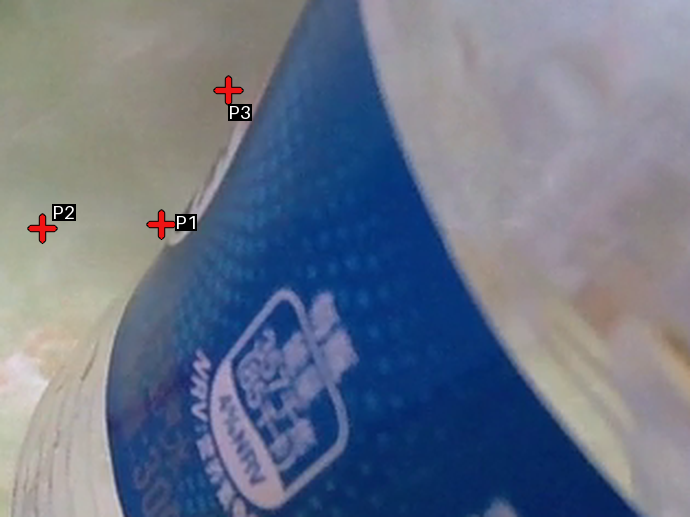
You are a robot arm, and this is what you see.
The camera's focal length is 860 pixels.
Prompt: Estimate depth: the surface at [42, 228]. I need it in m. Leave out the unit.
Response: 0.155

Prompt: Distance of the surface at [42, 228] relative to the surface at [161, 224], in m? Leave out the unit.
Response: 0.025

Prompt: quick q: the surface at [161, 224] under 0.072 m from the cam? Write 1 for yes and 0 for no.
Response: 0

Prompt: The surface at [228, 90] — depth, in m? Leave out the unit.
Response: 0.138

